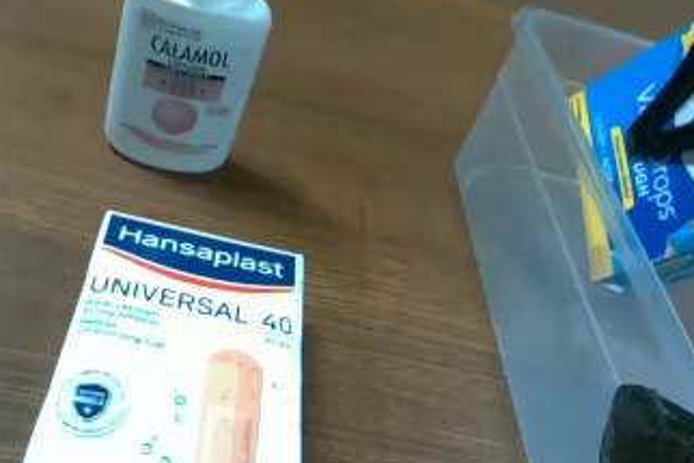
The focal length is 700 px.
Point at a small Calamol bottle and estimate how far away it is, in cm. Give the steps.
Location: (195, 18)
Edge pixels: (124, 6), (265, 35)
Size in pixels = sqrt((265 - 124)^2 + (35 - 6)^2) = 144 px
Physical size ≈ 6.1 cm
Depth = focal length * physical size / size in pixels = 700 * 6.1 / 144 = 29.7 cm
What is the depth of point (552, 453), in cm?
26.9
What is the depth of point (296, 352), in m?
0.244
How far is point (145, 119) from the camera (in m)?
0.326
